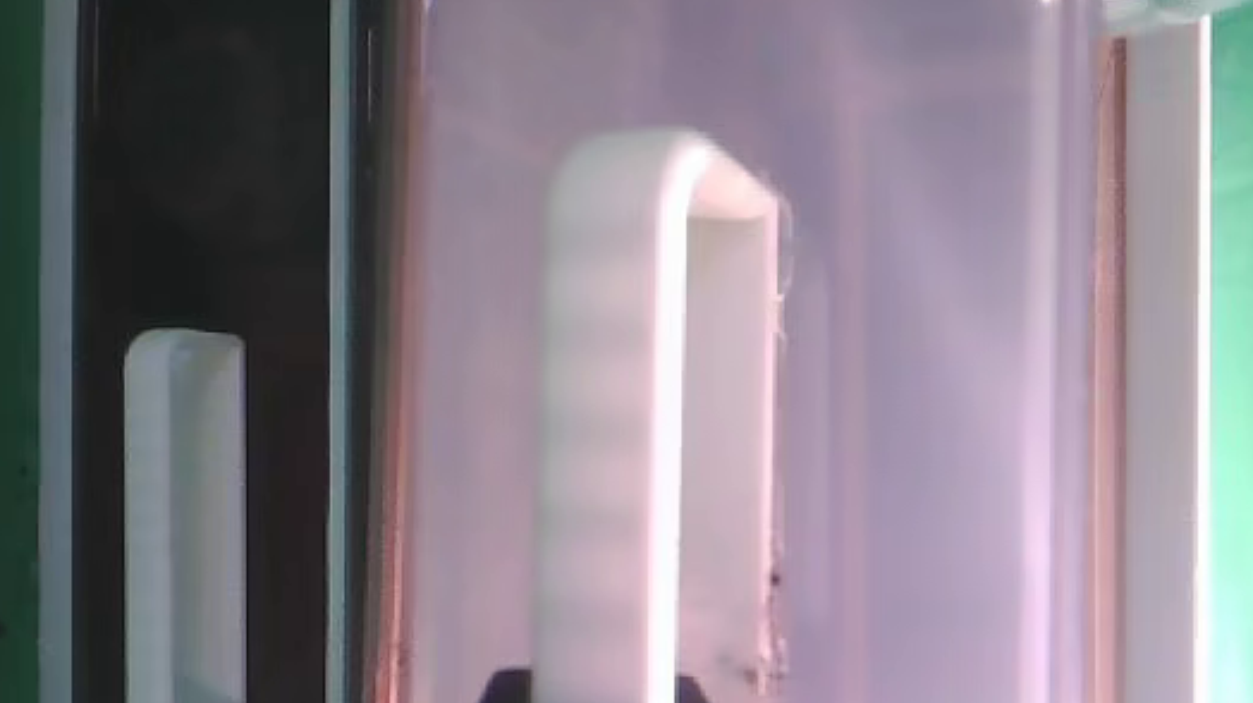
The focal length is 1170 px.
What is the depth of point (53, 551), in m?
0.312
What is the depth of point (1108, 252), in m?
0.245
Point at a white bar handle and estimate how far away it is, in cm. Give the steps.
Location: (185, 376)
Endpoints: (125, 534), (242, 534)
Apparent span = 242 - 125 = 117 px
Actual span ≈ 2.9 cm
Distance from the camera = focal length · actual span / apparent span = 1170 · 2.9 / 117 = 29.0 cm
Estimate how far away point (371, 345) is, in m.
0.281
